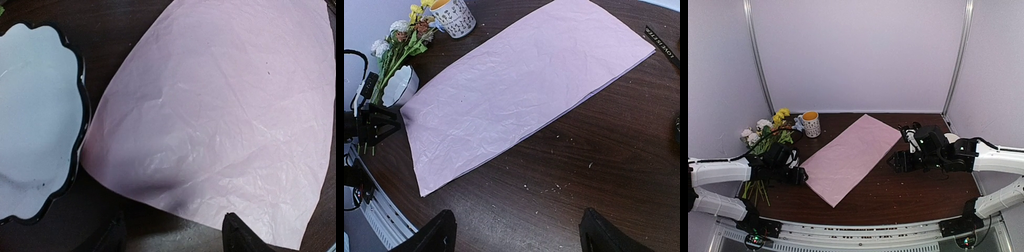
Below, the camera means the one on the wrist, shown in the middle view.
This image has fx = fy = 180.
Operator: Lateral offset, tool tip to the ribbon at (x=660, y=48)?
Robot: 295 millimetres right.
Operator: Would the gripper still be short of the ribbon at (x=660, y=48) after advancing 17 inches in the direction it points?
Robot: Nope.
